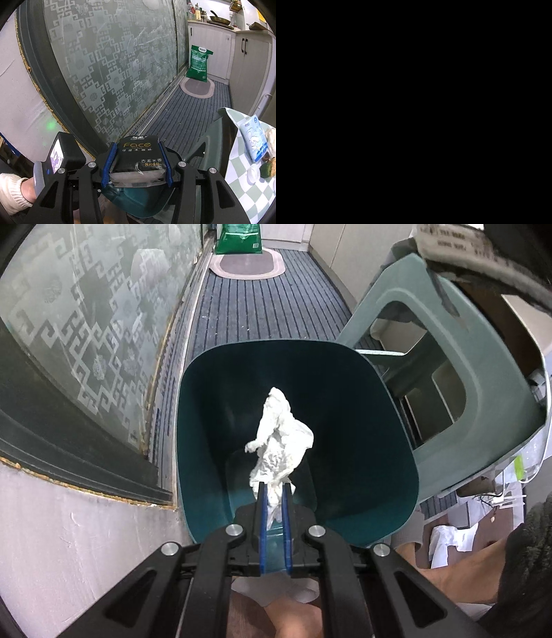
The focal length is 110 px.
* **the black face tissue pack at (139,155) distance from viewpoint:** 92 millimetres
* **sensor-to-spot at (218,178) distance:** 50 millimetres
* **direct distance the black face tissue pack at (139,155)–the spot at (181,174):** 41 millimetres
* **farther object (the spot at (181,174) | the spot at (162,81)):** the spot at (162,81)
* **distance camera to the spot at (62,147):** 114 millimetres
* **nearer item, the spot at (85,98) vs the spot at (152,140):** the spot at (152,140)
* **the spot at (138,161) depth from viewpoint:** 83 millimetres
